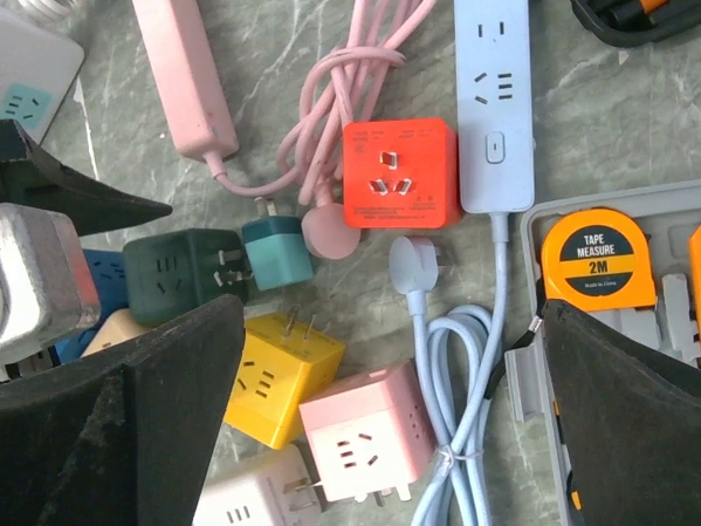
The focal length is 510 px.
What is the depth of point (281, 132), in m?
0.367
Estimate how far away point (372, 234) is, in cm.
34.9
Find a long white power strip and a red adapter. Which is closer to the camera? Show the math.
Long white power strip: pixel (6, 63), depth ≈ 36.0 cm
Red adapter: pixel (399, 151), depth ≈ 28.1 cm
Comparison: 28.1 < 36.0
Closer to the camera: red adapter
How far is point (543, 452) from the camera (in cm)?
31.8
